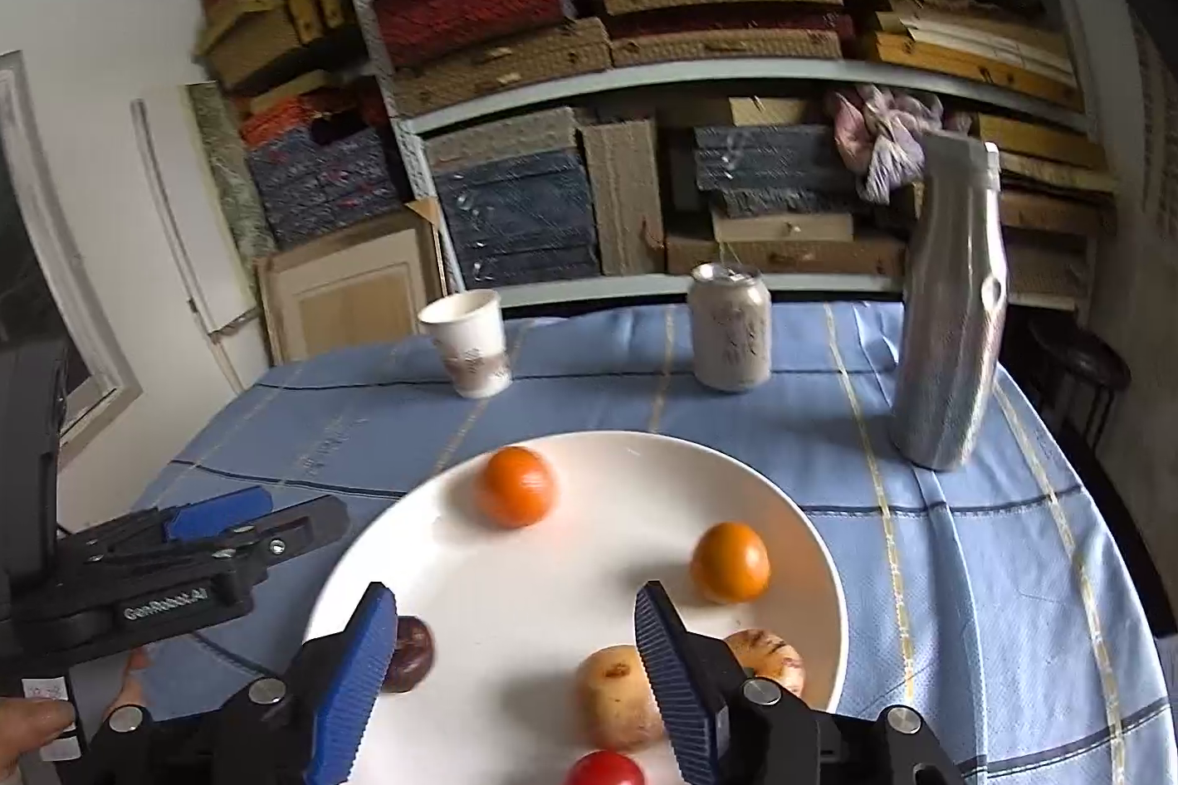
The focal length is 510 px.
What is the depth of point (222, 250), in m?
1.309
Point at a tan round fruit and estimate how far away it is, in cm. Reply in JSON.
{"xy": [613, 693], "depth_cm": 17.4}
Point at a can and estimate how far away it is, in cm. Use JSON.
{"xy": [729, 299], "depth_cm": 33.4}
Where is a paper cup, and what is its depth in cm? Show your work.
Location: (466, 329)
Edge pixels: (437, 350), (505, 340)
Size in the image = sqrt((505 - 437)^2 + (350 - 340)^2) = 69 px
Physical size: about 6.0 cm
Distance = focal length * physical size / size in the image = 510 * 6.0 / 69 = 44.3 cm
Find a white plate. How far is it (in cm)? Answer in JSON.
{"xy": [461, 763], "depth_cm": 19.6}
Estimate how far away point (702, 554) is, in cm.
22.4
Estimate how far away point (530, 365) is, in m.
0.491
